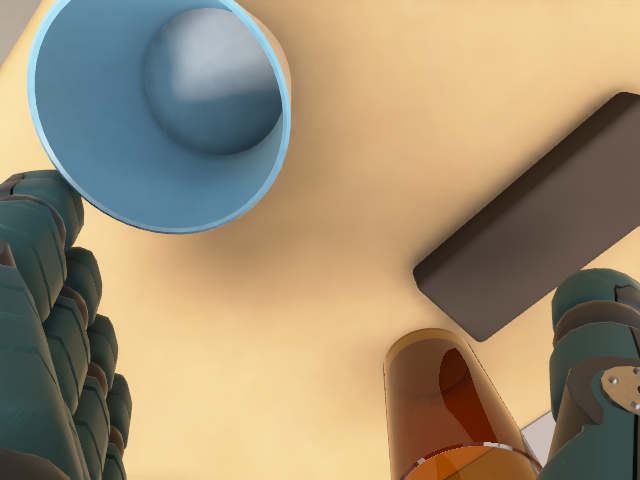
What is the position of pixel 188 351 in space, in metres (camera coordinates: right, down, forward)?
(-0.078, 0.066, 0.276)

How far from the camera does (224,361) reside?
279 millimetres

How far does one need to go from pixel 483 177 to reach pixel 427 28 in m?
0.08

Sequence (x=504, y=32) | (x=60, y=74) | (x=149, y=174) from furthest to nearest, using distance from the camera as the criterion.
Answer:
(x=504, y=32)
(x=149, y=174)
(x=60, y=74)

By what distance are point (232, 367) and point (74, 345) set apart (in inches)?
6.44

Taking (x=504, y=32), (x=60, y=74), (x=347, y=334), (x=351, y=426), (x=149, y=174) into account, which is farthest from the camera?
(x=351, y=426)

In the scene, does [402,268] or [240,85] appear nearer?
[240,85]

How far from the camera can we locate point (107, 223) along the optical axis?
0.24 meters

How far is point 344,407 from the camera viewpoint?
0.29 m

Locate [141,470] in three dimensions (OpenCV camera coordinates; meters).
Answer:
(-0.122, 0.158, 0.318)

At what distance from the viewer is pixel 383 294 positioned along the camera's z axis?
0.849 ft

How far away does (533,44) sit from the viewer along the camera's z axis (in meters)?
0.20

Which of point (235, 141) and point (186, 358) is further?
point (186, 358)

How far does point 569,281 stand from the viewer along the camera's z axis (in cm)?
16.4

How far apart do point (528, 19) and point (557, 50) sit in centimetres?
2.0

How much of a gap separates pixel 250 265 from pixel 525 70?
0.16m

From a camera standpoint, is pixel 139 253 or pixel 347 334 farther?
pixel 347 334

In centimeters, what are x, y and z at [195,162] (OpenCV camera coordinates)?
(-5.5, -3.4, 20.5)

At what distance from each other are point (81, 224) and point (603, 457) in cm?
15.7

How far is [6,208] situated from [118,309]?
16.3 cm

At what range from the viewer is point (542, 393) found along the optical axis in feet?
0.94

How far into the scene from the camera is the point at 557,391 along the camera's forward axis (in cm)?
12.4

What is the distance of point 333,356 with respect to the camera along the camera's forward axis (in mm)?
277
